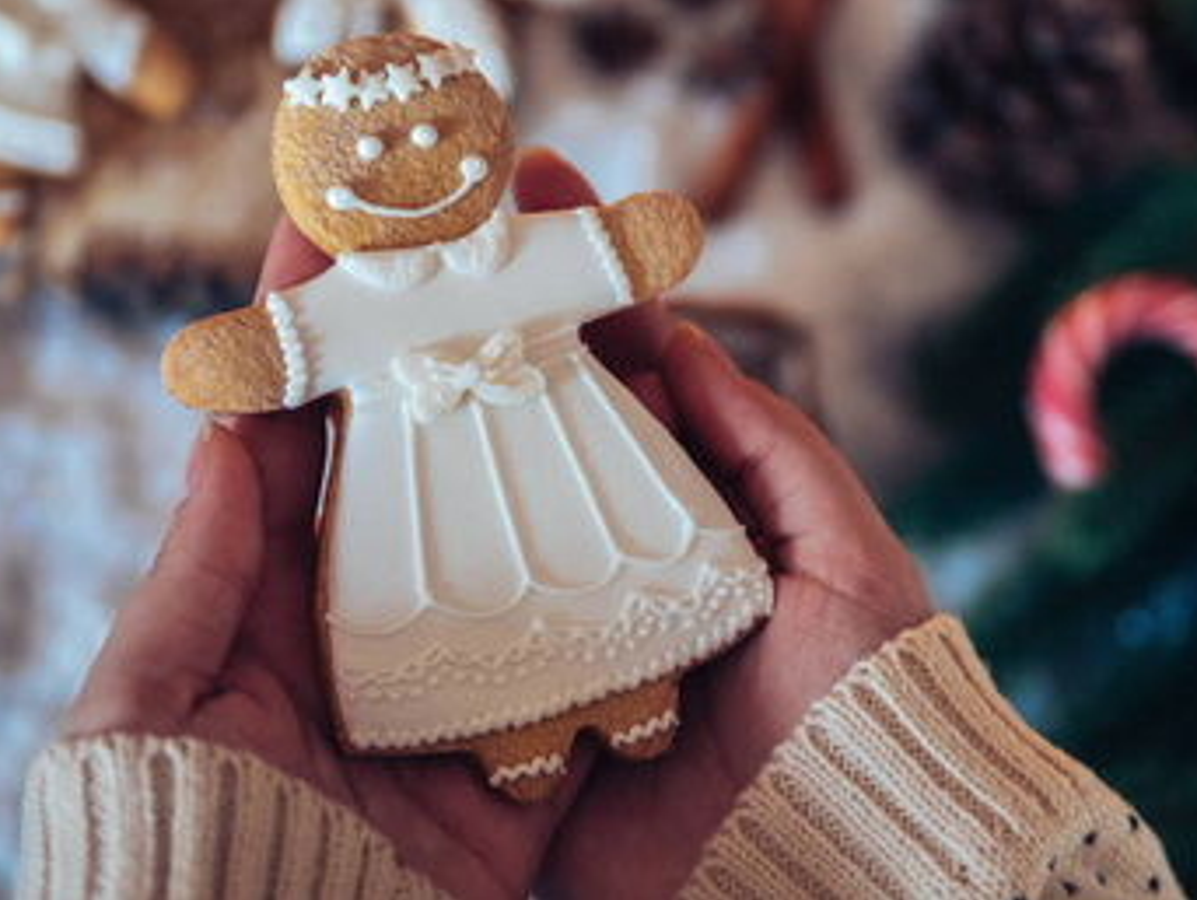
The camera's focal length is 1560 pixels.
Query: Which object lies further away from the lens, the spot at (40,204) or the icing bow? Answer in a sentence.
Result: Given the spot at (40,204) and the icing bow, the farther one from the lens is the spot at (40,204).
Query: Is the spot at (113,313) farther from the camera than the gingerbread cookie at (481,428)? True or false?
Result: True.
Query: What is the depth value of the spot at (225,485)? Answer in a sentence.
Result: Relative to the camera, the spot at (225,485) sits at a depth of 27.3 cm.
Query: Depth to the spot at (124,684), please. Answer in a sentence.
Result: The spot at (124,684) has a depth from the camera of 24.6 cm.
